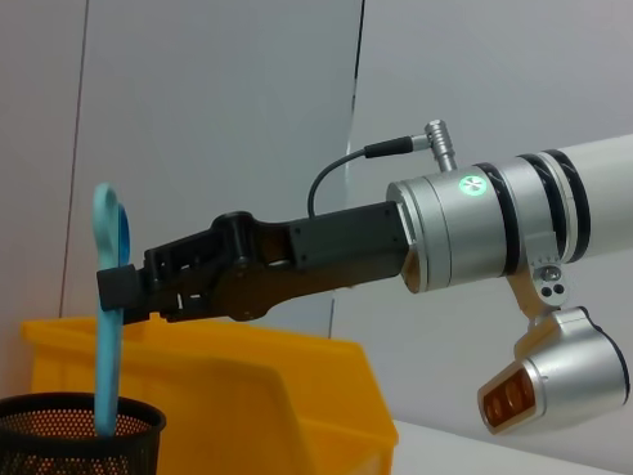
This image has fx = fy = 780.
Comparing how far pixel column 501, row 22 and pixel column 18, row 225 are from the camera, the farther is pixel column 501, row 22.
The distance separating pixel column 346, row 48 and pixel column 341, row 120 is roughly 79 mm.
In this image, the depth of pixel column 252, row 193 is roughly 739 mm.
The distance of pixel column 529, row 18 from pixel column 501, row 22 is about 28 mm.
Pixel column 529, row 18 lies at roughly 811 mm from the camera.
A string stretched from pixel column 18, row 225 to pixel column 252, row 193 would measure 272 mm.
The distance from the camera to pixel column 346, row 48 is 873 mm.
